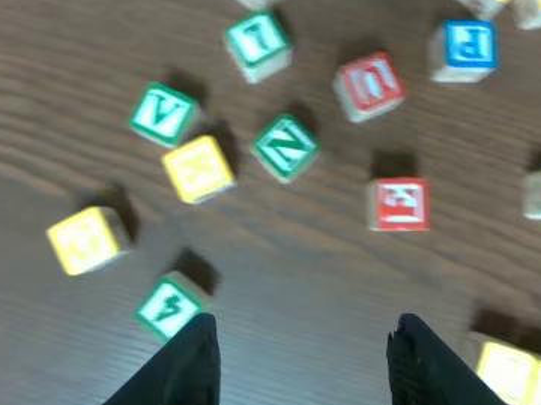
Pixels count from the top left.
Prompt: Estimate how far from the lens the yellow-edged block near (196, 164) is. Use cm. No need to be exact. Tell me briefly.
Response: 28 cm.

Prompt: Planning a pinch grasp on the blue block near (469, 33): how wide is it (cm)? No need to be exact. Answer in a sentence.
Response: It measures about 3 cm.

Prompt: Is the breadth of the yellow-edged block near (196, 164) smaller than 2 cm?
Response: No.

